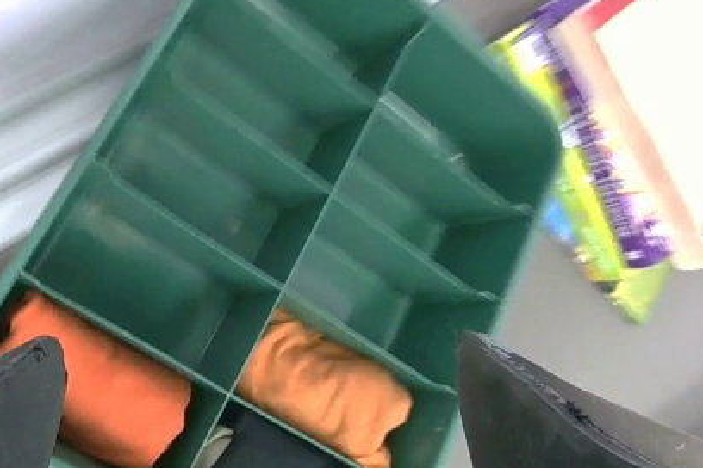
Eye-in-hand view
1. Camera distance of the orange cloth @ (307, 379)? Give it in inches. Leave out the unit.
14.1
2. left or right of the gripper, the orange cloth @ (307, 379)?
right
